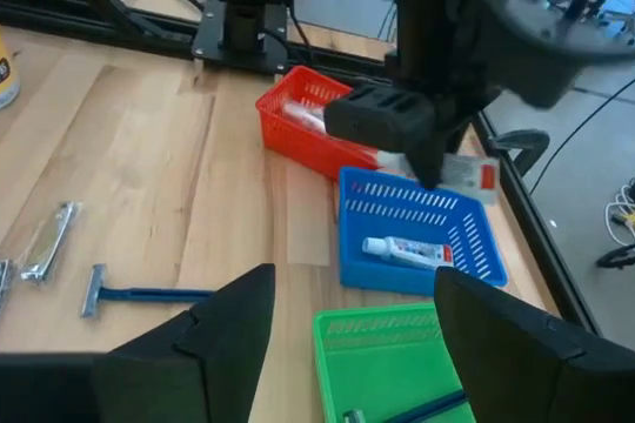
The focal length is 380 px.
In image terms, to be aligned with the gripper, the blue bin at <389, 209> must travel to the left.
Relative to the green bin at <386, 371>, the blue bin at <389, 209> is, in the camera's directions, 19 mm right, 135 mm up and 98 mm forward.
